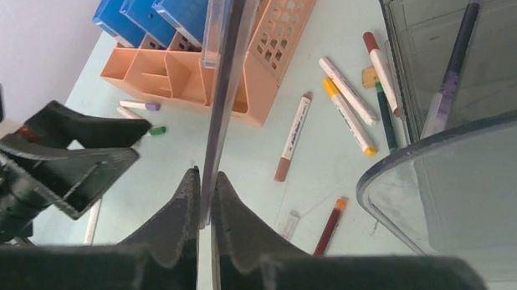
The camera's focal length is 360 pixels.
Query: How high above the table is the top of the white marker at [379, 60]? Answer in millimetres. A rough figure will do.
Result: ~23 millimetres
